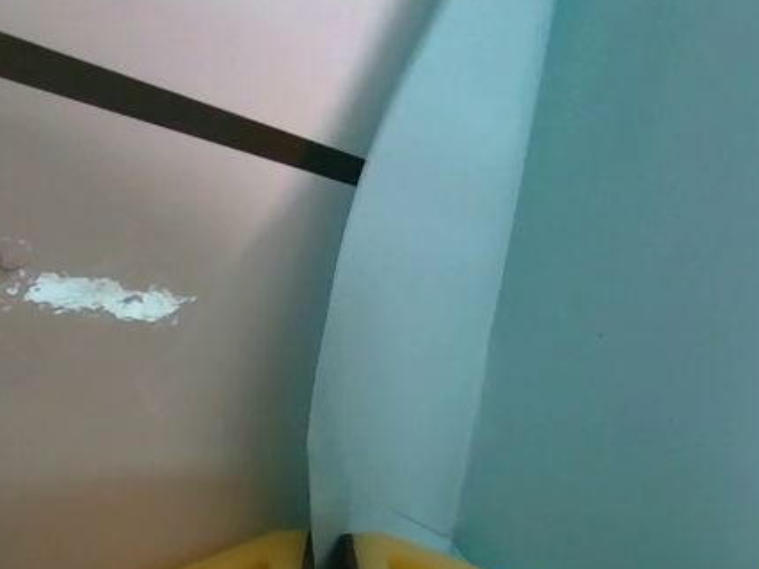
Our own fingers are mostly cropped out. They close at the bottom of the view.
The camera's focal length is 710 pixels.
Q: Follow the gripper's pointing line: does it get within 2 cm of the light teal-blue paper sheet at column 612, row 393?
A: No.
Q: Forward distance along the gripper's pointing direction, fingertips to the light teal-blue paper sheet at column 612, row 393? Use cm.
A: Around 2.5 cm to go.
